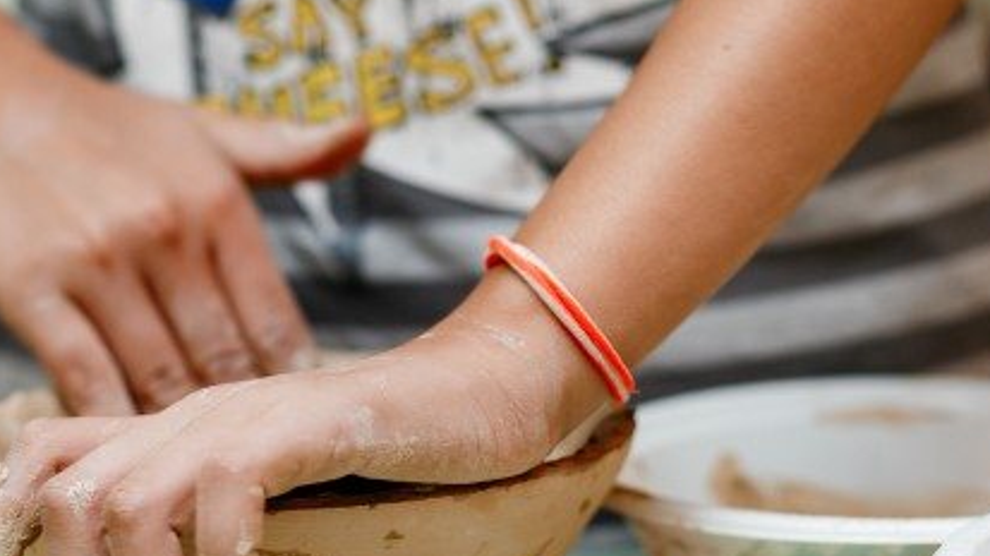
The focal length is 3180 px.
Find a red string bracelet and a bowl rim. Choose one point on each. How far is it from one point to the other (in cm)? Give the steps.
Red string bracelet: pixel (564, 315), depth ≈ 78.6 cm
Bowl rim: pixel (391, 492), depth ≈ 77.1 cm
Difference across the image ≈ 6.1 cm
Depth difference = 78.6 − 77.1 = 1.5 cm
Straight-line distance = √(difference across the image² + depth difference²) = √(6.1² + 1.5²) = 6.3 cm
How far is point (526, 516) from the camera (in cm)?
79.2
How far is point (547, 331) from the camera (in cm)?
78.7
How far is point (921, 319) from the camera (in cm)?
99.8
